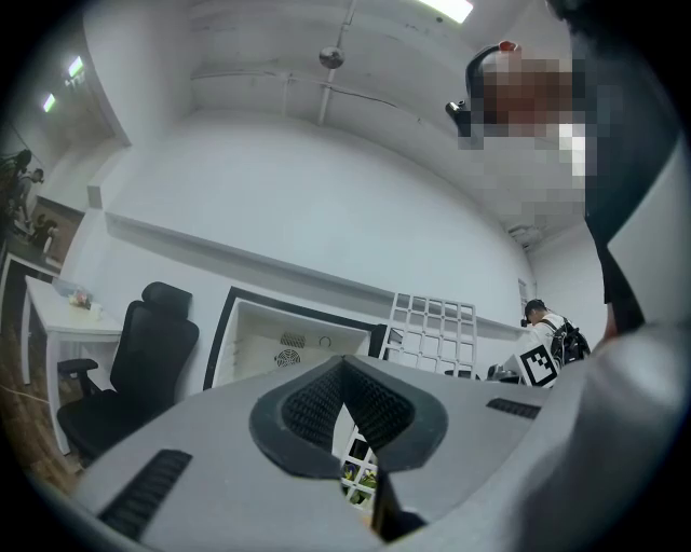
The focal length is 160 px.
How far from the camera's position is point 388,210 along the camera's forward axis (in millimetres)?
1253

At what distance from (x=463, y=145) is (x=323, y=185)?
168.2cm

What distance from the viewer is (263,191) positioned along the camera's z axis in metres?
1.005

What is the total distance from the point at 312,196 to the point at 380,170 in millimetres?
779

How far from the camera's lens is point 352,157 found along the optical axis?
52.69 inches

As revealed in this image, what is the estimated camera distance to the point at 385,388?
0.067 meters

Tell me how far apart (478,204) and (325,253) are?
2384mm

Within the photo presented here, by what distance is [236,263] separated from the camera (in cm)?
93.5

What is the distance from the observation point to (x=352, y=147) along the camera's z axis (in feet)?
4.575

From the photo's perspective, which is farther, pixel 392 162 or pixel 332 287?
pixel 392 162

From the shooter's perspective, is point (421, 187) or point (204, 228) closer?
point (204, 228)

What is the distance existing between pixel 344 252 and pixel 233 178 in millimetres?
1009

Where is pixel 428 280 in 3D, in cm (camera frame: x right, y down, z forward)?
(63.8, 4.0, 116.8)

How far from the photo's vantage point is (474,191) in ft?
5.576

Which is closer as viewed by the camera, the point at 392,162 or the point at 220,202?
the point at 220,202

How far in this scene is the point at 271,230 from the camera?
94.4 cm

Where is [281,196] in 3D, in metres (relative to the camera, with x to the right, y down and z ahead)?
(-0.441, -0.551, 1.028)
